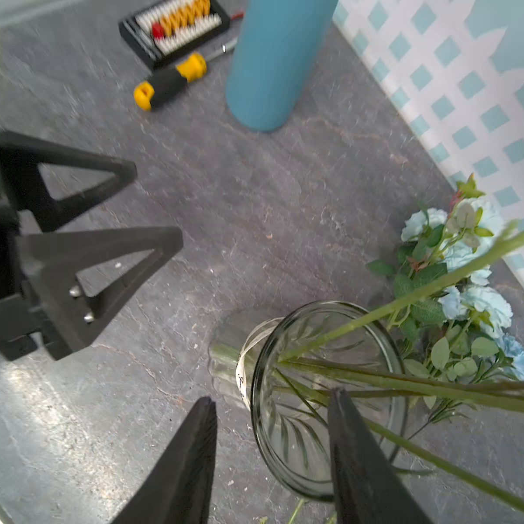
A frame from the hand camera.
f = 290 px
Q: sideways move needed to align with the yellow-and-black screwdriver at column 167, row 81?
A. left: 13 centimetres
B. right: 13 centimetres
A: A. left: 13 centimetres
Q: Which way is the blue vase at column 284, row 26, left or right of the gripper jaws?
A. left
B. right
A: B. right
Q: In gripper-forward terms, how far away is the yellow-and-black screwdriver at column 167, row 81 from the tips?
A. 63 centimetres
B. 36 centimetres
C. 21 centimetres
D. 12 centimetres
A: B. 36 centimetres
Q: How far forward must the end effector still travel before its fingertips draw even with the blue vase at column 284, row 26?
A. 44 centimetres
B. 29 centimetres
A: B. 29 centimetres
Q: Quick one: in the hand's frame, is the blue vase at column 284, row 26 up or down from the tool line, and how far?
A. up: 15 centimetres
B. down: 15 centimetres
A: A. up: 15 centimetres
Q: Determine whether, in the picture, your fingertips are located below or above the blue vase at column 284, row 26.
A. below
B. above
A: A. below
